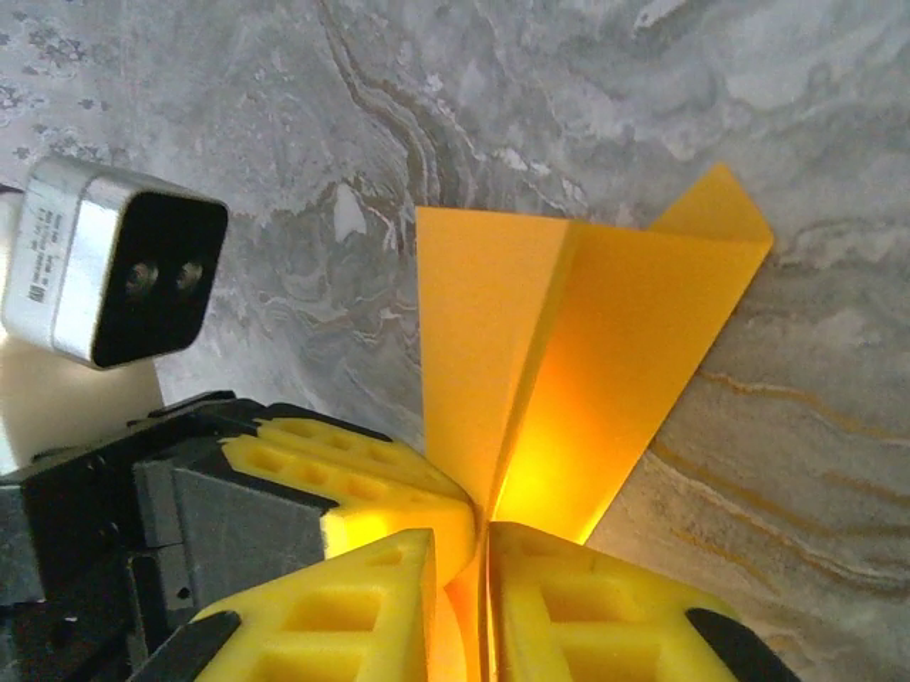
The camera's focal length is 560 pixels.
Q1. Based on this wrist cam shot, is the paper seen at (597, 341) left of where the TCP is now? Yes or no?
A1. no

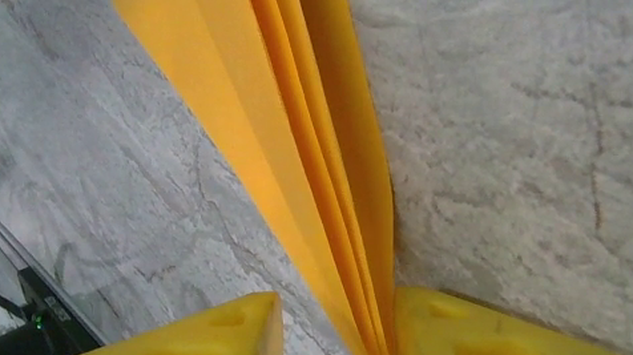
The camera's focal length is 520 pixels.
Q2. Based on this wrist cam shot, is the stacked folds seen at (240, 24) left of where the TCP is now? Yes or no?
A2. yes

